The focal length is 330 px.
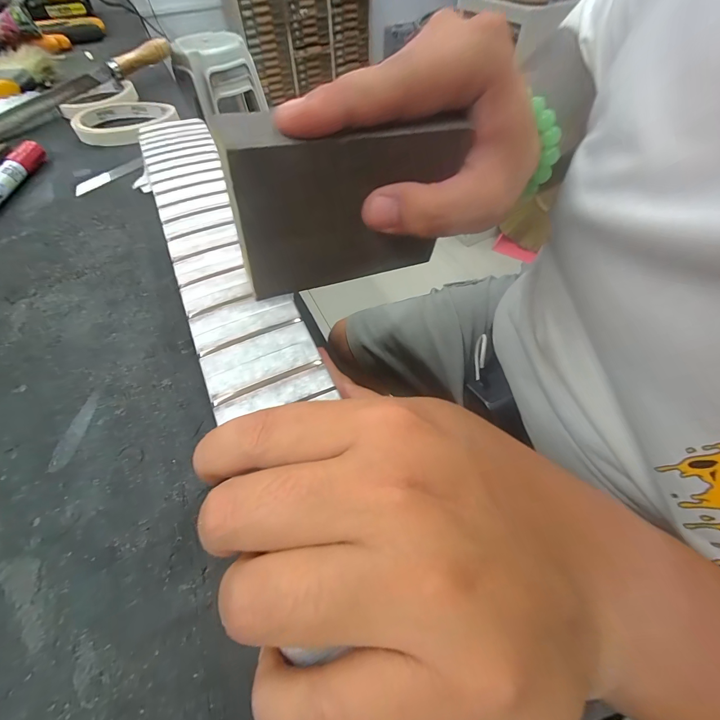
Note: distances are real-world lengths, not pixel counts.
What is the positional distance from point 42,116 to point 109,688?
20.99 inches

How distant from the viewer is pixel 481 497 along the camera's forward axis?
9.1 centimetres

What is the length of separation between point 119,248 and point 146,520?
19.8 cm

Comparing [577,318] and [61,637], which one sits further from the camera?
[577,318]

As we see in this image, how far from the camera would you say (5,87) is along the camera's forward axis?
1.275 feet

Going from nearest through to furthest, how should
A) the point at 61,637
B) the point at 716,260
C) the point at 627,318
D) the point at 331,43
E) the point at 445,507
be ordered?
the point at 445,507 → the point at 61,637 → the point at 716,260 → the point at 627,318 → the point at 331,43

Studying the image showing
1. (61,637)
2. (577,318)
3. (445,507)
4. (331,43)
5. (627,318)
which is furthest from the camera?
(331,43)

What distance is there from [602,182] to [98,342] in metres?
0.31

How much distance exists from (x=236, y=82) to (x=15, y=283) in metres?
1.69

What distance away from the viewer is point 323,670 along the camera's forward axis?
0.07 metres

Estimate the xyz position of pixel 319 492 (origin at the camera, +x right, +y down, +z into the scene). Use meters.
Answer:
(-0.010, 0.035, 0.086)

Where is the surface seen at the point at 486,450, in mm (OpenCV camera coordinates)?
(40, 29, 104)

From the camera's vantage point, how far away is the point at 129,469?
147 millimetres

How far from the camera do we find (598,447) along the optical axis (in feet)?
0.74

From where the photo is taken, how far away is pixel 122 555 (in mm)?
128

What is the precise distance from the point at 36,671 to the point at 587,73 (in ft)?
1.43

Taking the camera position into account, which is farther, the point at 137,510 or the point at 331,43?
the point at 331,43

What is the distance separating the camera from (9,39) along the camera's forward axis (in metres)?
0.49

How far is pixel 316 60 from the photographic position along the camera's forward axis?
6.425ft

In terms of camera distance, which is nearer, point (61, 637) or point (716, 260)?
point (61, 637)

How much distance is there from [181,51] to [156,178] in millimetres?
1641

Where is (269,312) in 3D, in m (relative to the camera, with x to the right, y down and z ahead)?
(-0.044, -0.023, 0.158)

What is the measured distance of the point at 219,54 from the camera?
1358 millimetres
